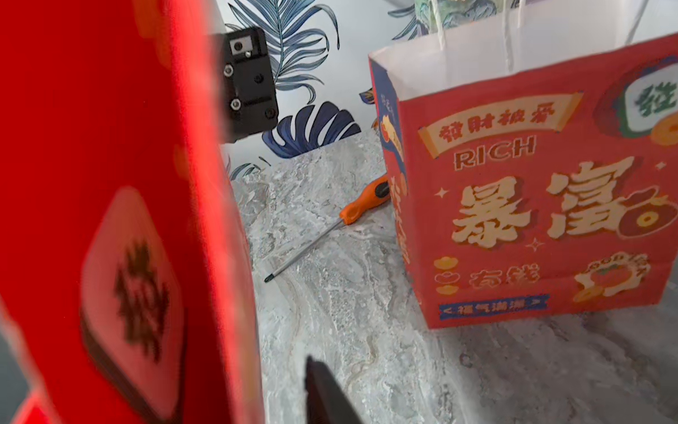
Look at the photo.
### Let me know the depth of point x=634, y=215. [inches] Just the number.
15.2

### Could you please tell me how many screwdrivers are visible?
There is one screwdriver in view.

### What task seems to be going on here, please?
Possibly handling or arranging red gift bags

### How far away from the viewer does point x=288, y=39 sit (inches)? Just the number.
28.2

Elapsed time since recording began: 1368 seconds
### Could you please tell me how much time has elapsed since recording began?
1368 seconds have elapsed since recording began.

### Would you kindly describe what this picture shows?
A red paper gift bag with Chinese lettering stands on a marbled surface near a tool, with a blurry red object close to the camera and a leaf-patterned backdrop behind.

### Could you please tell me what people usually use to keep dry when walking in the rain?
An umbrella or a raincoat

